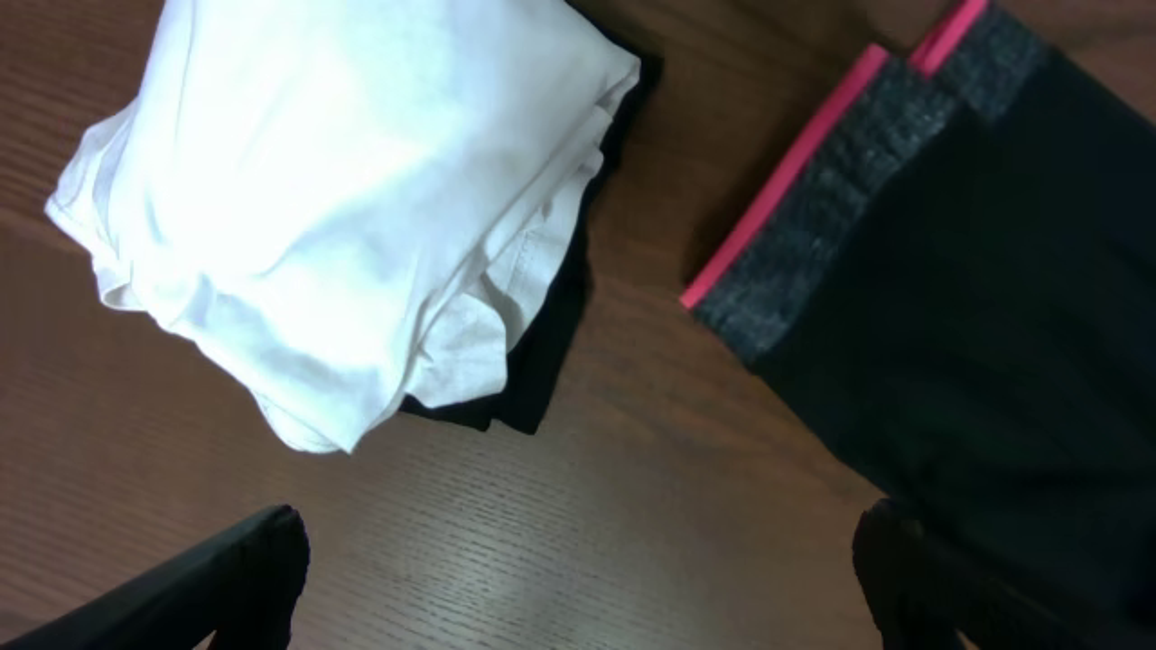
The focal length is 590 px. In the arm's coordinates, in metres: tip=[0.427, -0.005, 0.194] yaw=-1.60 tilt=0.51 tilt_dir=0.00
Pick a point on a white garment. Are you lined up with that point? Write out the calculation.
White garment: pixel (318, 199)
Spot straight below the gripper: (586, 413)
Error right in the picture ≈ -0.101 m
Error up in the picture ≈ 0.086 m
Picture right, in the arm's axes = (cos(yaw), sin(yaw)) = (cos(-1.60), sin(-1.60)) = (-0.029, -1.000)
Picture up, in the arm's axes = (-sin(yaw), cos(yaw)) = (1.000, -0.029)
Move = error right · picture right + error up · picture up = -0.101 · (-0.029, -1.000) + 0.086 · (1.000, -0.029) = (0.089, 0.099) m
Target = tip + move = (0.427, -0.005) + (0.089, 0.099) = (0.516, 0.094) m
Length of the move = √(0.089² + 0.099²) = 0.133 m
Lined up (within 0.02 m)? 0.133 ≥ 0.02, so no
